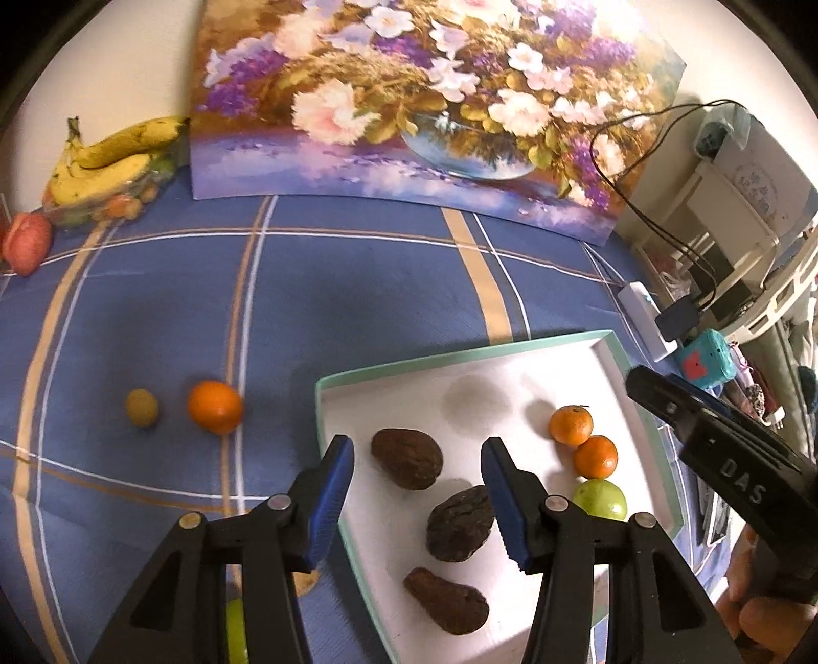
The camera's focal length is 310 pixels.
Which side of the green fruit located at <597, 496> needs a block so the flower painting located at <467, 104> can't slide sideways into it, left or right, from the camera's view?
Left
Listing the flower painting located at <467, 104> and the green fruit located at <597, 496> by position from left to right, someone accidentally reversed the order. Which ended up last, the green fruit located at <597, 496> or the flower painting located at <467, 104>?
The flower painting
